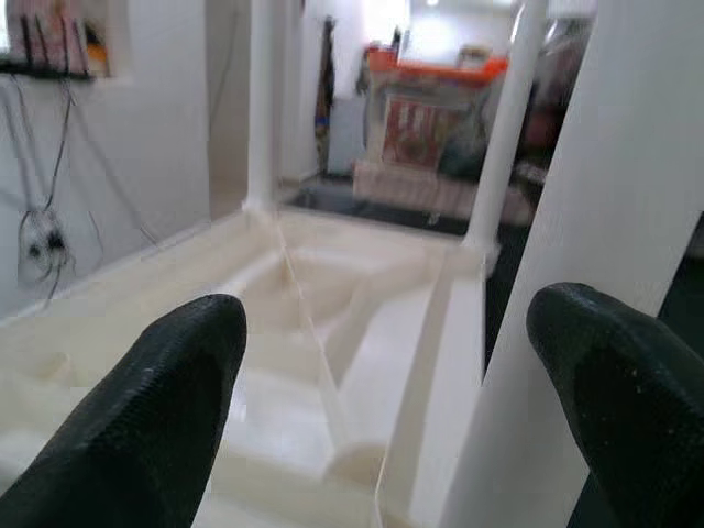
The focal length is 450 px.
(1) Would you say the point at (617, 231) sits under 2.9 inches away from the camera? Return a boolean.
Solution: false
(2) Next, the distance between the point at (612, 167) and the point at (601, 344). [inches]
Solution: 1.5
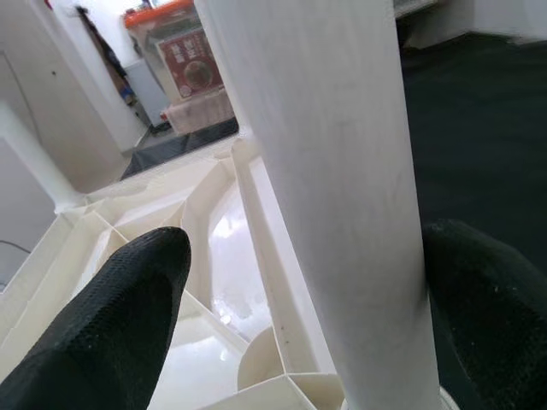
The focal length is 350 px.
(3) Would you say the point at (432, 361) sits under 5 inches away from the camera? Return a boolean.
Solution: true
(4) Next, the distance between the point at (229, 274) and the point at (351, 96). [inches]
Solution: 10.1
